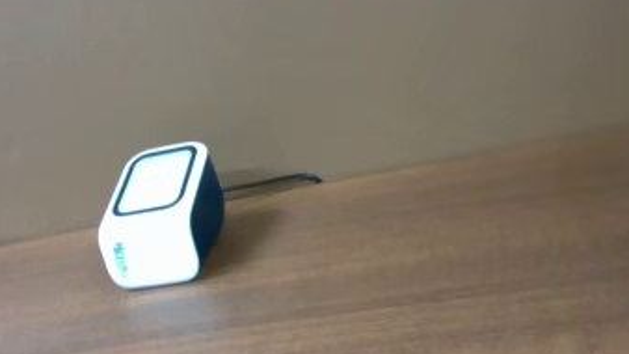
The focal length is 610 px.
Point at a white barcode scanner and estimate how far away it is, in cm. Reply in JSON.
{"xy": [162, 218], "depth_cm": 51.1}
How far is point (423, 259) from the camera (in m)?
0.466
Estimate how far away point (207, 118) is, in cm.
62.8
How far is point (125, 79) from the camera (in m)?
0.614
